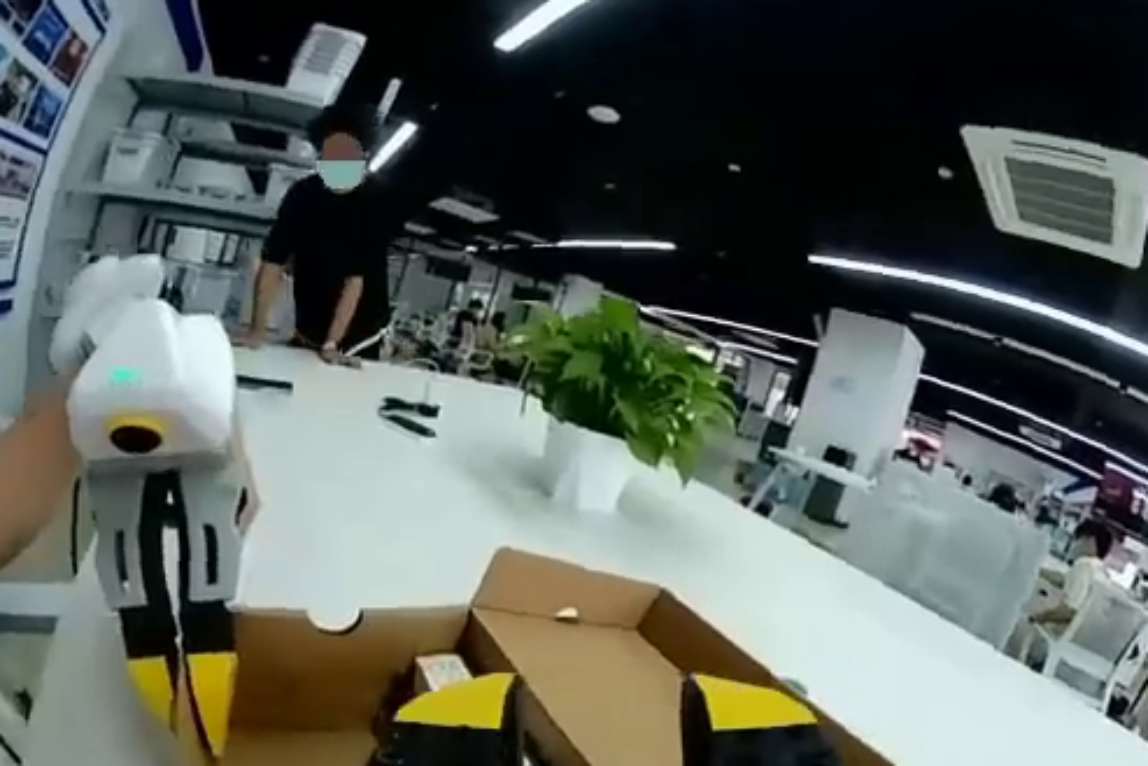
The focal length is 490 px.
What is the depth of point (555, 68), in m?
2.347
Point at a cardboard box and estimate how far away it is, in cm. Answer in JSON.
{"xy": [601, 753], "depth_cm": 17.8}
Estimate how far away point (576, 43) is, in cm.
203.1
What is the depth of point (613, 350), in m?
0.691
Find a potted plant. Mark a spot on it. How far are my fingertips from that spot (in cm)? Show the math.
Where the fingertips would meet: at (627, 658), depth ≈ 12.8 cm
Potted plant: at (627, 396), depth ≈ 69.4 cm
Ahead = object depth − fingertip depth = 69.4 − 12.8 = 56.6 cm
Right of the fingertips ≈ 4.7 cm
Down from the fingertips ≈ -14.2 cm
Distance = √(ahead² + right² + down²) = √(56.6² + 4.7² + (-14.2)²) = 58.5 cm
